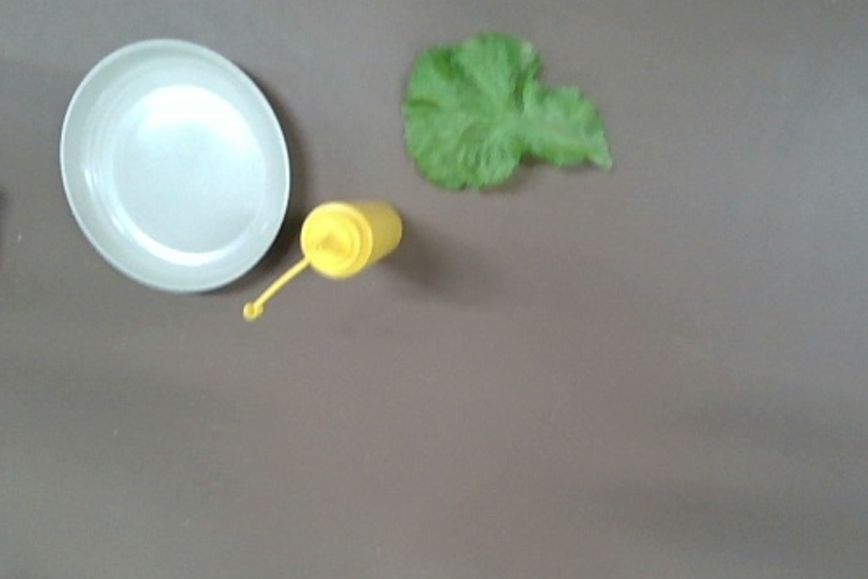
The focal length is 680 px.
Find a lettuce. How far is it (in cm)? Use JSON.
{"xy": [479, 109], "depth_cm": 53.3}
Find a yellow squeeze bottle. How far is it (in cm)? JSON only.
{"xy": [346, 235], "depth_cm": 42.9}
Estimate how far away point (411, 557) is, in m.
0.653
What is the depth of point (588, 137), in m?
0.534
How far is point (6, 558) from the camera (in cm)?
70.5
